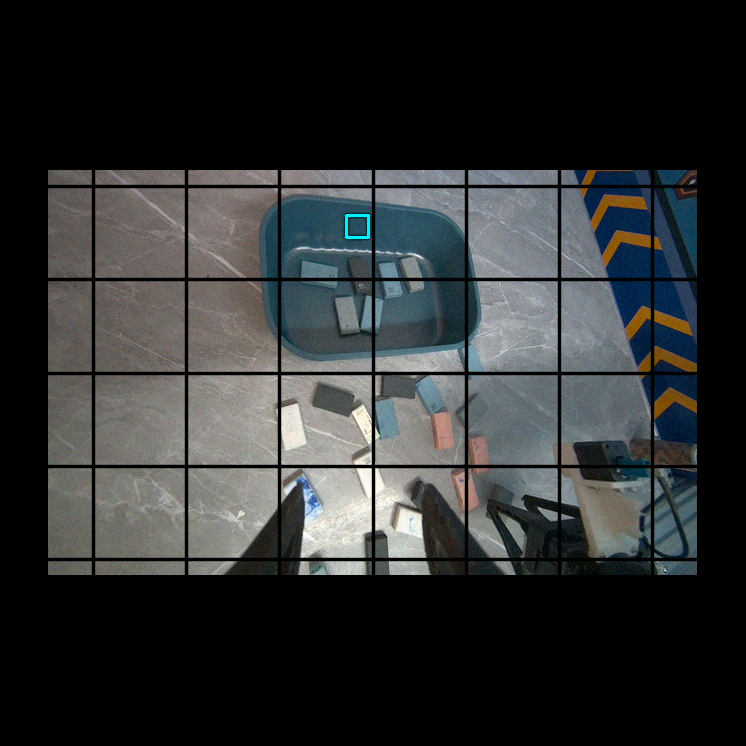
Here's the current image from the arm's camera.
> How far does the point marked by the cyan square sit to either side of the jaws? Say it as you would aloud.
Nine millimetres left
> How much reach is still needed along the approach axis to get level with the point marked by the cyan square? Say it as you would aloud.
Two hundred fifty-eight millimetres
